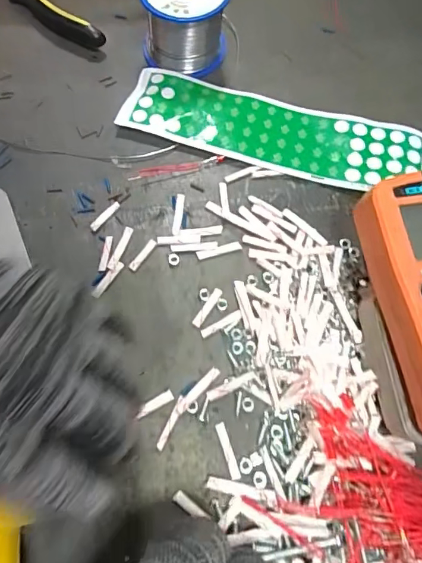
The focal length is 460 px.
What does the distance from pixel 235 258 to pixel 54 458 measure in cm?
16.3

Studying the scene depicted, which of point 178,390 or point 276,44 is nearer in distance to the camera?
point 178,390

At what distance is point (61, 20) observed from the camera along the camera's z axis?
1.070ft

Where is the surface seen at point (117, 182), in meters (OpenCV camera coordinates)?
(-0.067, -0.072, 0.309)

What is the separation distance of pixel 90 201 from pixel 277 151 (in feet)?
0.454

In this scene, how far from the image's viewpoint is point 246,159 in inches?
12.51

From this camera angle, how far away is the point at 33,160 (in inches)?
12.30

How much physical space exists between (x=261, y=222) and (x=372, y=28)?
202 millimetres

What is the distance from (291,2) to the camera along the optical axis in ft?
1.211

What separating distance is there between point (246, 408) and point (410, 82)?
0.267 metres

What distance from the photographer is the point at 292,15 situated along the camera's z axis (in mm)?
362

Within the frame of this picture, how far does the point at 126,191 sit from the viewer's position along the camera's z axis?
309 millimetres

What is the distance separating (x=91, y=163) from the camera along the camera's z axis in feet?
1.031

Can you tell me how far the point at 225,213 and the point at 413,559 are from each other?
204 mm

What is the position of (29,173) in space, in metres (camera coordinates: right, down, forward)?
(-0.131, -0.079, 0.310)

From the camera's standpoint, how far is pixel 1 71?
0.325 meters

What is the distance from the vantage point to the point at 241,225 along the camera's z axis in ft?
1.007

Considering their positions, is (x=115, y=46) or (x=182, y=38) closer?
(x=182, y=38)

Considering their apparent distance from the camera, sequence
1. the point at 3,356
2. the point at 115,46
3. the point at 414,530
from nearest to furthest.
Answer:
the point at 3,356 → the point at 414,530 → the point at 115,46

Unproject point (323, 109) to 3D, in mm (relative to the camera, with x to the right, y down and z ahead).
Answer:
(84, -133, 336)

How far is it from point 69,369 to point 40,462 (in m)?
0.032

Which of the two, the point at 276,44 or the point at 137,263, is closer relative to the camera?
the point at 137,263

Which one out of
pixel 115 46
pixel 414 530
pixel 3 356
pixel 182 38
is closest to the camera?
pixel 3 356
